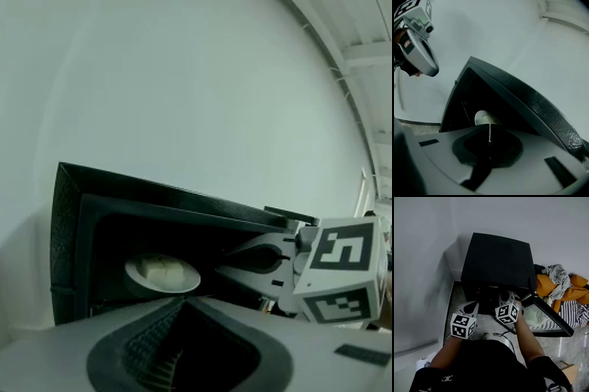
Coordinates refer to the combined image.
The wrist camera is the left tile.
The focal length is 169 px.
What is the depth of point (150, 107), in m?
0.542
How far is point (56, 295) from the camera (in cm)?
12.2
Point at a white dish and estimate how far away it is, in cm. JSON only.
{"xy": [160, 272], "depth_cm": 29.1}
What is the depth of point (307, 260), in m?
0.139
